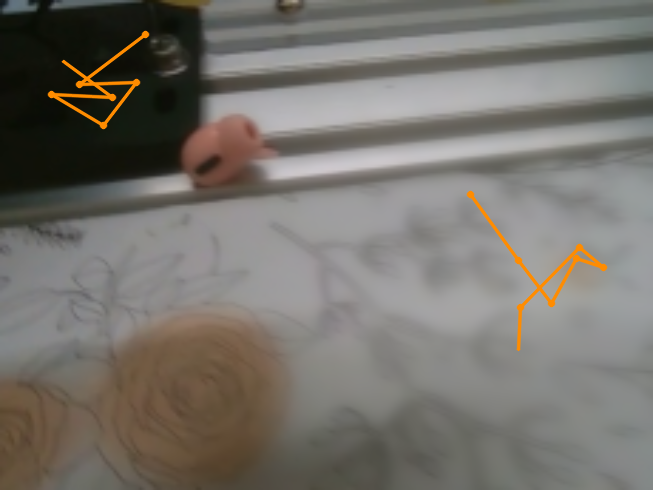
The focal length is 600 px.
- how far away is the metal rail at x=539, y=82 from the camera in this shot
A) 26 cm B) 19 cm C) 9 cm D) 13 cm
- B)
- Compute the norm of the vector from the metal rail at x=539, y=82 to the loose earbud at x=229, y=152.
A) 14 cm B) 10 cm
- B)
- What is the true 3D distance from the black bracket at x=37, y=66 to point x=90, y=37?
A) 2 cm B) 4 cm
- A)
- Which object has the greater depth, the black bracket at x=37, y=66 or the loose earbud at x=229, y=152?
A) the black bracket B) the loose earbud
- A)
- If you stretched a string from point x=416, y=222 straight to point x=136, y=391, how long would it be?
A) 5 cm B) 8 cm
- B)
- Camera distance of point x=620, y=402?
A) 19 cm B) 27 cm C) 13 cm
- C)
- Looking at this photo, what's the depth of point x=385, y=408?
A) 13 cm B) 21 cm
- A)
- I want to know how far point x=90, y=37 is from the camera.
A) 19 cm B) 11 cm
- A)
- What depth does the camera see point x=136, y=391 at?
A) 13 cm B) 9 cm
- A)
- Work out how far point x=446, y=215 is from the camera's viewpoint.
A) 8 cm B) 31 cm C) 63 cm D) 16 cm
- D)
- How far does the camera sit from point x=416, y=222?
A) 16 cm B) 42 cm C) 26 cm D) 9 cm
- A)
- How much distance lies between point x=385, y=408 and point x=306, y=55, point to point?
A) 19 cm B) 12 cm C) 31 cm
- B)
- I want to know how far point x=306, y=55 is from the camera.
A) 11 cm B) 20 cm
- B)
